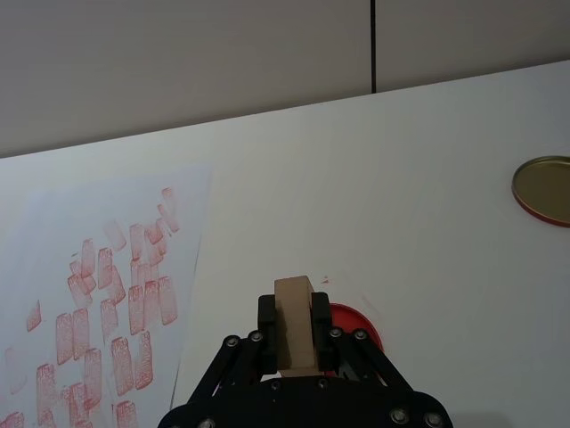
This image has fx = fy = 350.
| the round gold lid at (544, 189) camera range (cm) | 25.6 |
| the surface at (54, 54) or the block at (294, 322) in front | block at (294, 322) |
| the surface at (60, 103) camera depth (cm) | 38.0 |
| depth difference (the surface at (15, 87) farther than the surface at (288, 301)) (cm) | 19.7 |
| the surface at (326, 163) depth (from camera) (cm) | 32.0 |
| farther from lens, the surface at (448, 346) or the surface at (57, 56) | surface at (57, 56) |
